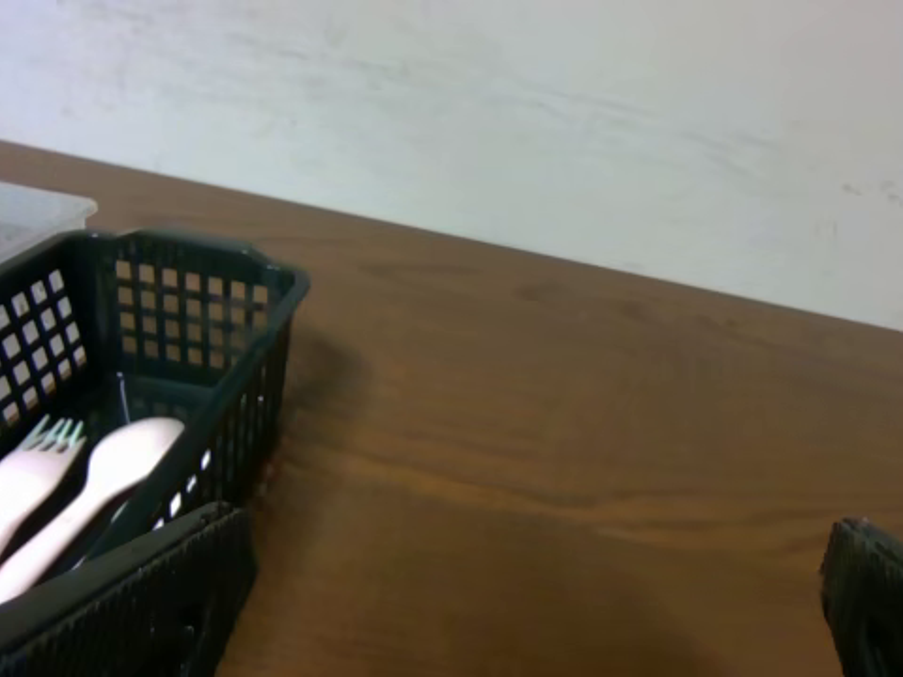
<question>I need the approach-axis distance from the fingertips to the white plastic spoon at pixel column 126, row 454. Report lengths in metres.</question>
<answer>That'd be 0.163 m.</answer>
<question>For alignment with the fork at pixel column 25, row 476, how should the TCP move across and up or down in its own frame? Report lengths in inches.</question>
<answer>To line the gripper up with the fork at pixel column 25, row 476 in its own frame, it should move 8.6 in to the left and 3.6 in down.</answer>
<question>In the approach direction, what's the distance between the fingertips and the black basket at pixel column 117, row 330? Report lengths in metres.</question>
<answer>0.230 m more.</answer>
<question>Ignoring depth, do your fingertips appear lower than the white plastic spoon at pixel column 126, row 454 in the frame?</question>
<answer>Yes.</answer>
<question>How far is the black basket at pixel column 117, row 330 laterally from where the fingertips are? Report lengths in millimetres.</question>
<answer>Maybe 229 mm to the left.</answer>
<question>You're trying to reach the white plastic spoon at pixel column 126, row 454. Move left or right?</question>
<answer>It's left for the white plastic spoon at pixel column 126, row 454.</answer>
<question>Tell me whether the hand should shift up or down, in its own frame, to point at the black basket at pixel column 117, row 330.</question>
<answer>For pointing at the black basket at pixel column 117, row 330, the required vertical shift in the gripper frame is down.</answer>
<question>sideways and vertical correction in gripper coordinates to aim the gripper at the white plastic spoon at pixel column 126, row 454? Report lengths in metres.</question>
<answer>The sideways and vertical offset from the gripper's axis to the white plastic spoon at pixel column 126, row 454 is 0.192 m to the left and 0.098 m down.</answer>
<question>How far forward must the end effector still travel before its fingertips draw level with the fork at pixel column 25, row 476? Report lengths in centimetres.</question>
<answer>About 13.7 cm along the axis.</answer>
